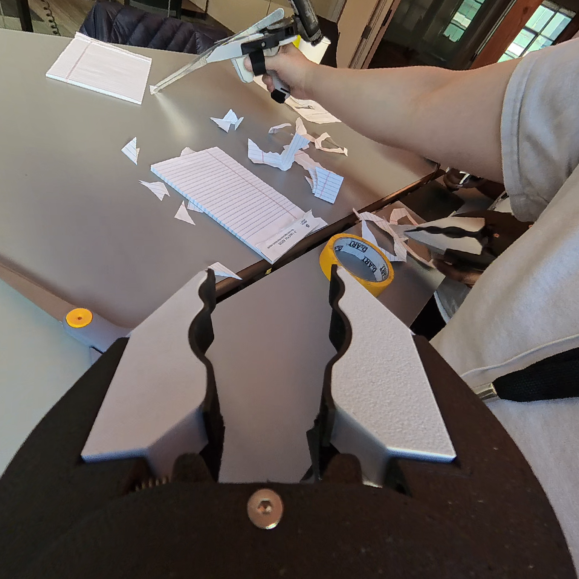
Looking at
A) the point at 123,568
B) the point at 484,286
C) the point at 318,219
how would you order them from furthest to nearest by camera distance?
the point at 318,219 → the point at 484,286 → the point at 123,568

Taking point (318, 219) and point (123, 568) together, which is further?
point (318, 219)

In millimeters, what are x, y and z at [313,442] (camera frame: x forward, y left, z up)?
(245, -18, -125)

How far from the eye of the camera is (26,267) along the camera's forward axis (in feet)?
0.791

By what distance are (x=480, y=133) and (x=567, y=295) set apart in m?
0.261

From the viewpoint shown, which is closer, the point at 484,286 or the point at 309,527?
the point at 309,527

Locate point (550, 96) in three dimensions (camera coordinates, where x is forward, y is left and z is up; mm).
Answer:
(323, -259, 192)

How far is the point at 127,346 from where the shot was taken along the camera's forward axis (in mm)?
86

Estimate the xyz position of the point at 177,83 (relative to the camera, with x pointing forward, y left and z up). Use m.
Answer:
(0.590, 0.220, 0.399)

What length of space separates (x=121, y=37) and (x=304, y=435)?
44.95 inches

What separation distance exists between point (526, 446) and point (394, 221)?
0.403 meters

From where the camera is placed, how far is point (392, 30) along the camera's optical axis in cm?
408.0

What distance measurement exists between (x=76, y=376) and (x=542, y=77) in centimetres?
50.5

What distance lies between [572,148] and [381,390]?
0.390 meters

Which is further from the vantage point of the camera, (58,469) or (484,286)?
(484,286)

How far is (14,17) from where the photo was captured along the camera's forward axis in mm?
2653

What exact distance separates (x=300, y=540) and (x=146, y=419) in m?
0.041

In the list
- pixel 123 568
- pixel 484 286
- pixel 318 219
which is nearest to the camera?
pixel 123 568

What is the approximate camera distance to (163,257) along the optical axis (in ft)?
0.999

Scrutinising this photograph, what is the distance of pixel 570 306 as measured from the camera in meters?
0.213

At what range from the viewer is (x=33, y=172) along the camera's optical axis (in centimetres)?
30.8

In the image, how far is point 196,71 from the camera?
0.664 metres

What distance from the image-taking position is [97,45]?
550mm
